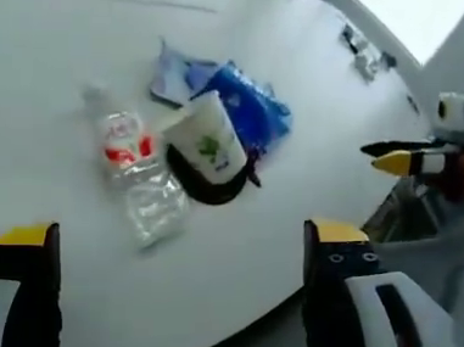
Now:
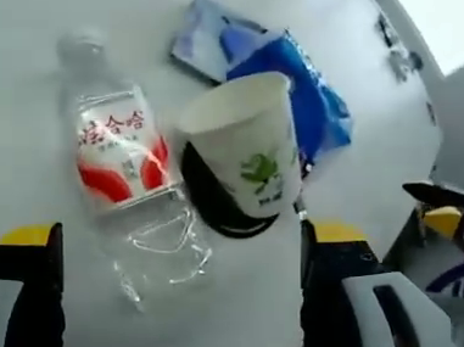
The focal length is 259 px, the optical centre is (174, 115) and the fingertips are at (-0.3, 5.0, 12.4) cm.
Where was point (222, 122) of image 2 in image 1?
[181, 120]
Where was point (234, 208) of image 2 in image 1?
[205, 182]
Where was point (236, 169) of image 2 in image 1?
[195, 148]
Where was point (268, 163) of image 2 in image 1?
[212, 141]
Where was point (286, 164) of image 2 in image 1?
[226, 142]
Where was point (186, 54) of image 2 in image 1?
[161, 90]
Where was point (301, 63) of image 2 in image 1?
[241, 83]
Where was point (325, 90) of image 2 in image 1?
[267, 99]
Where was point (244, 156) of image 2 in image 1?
[196, 138]
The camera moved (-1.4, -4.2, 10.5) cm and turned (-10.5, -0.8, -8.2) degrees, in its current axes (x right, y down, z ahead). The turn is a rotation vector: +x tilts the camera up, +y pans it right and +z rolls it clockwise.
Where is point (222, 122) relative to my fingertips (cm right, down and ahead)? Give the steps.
Match in image 1: (181, 120)
Lens distortion: small
Without the rotation = (181, 120) rotated by (10.5, 0.8, 8.2) degrees = (187, 74)
Disparity in y = 74 − 122 = -48 px
Pixels from centre = 74 − 115 = -41 px
Depth = (focal length × move down − pixels from centre × move ahead) / disparity = (259 × (-4.2) − (-41) × 10.5) / (-48) = (-1087.8 − (-430.5)) / (-48) = -657.3 / (-48) = 13.7 cm
Right of the camera = (x − centre x) × depth / focal length = (222 − 174) × 13.7 / 259 = 2.5 cm
Down from the camera = (y − centre y) × depth / focal length = (122 − 115) × 13.7 / 259 = 0.4 cm
From the fingertips = (right, down, depth) − fingertips = (2.5, 0.4, 13.7) − (-0.3, 5.0, 12.4) = (2.8, -4.6, 1.3) cm
If I closed now, would that point be between the fingertips? no
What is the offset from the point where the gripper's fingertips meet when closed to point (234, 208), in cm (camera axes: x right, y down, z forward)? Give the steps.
Match in image 1: (205, 182)
Lens distortion: small
Without the rotation = (205, 182) rotated by (10.5, 0.8, 8.2) degrees = (201, 137)
Disparity in y = 137 − 208 = -71 px
Pixels from centre = 137 − 115 = 22 px
Depth = (focal length × move down − pixels from centre × move ahead) / disparity = (259 × (-4.2) − 22 × 10.5) / (-71) = (-1087.8 − 231) / (-71) = -1318.8 / (-71) = 18.6 cm
Right of the camera ≈ 4.6 cm
Down from the camera ≈ 7.2 cm
From the fingertips = (right, down, depth) − fingertips = (4.6, 7.2, 18.6) − (-0.3, 5.0, 12.4) = (4.9, 2.2, 6.2) cm
If I closed now, would that point be between the fingertips? no
